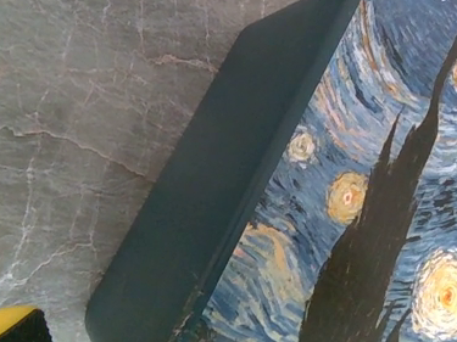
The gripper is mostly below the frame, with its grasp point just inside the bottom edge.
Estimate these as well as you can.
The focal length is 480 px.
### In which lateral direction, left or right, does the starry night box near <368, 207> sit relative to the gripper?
From what I can see, right.

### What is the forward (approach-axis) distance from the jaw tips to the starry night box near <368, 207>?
0.022 metres more.

